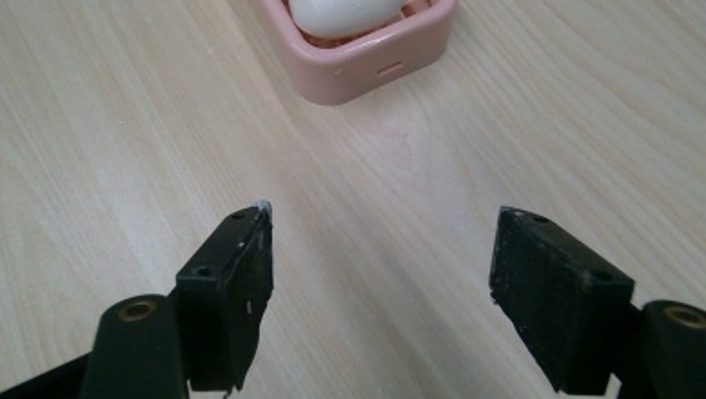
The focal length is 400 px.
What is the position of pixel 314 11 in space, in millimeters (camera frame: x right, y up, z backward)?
(-16, 79, -166)

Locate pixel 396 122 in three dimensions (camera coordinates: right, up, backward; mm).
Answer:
(21, 38, -196)

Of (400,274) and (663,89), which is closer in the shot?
(400,274)

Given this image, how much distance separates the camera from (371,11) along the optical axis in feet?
0.552

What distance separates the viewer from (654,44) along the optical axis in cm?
21.1

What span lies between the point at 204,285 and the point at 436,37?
16.6 cm

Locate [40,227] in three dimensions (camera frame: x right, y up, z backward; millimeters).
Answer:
(-146, -13, -180)

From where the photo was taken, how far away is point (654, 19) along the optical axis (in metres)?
0.215

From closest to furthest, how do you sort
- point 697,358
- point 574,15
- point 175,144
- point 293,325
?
point 697,358, point 293,325, point 175,144, point 574,15

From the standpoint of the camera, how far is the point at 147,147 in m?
0.192

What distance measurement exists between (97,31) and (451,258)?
0.723ft

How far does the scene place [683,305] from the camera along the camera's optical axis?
0.220 ft

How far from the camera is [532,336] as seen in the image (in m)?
0.083

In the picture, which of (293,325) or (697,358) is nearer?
(697,358)

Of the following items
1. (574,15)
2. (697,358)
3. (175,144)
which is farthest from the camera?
(574,15)

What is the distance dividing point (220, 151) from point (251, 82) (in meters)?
0.040

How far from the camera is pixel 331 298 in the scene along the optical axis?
0.567ft

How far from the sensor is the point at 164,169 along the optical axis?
0.189m

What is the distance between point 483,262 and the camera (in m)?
0.178

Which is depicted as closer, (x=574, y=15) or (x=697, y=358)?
(x=697, y=358)

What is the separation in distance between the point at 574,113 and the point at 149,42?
0.734 ft

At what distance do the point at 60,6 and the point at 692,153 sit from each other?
13.36 inches

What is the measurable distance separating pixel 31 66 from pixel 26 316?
0.130 metres
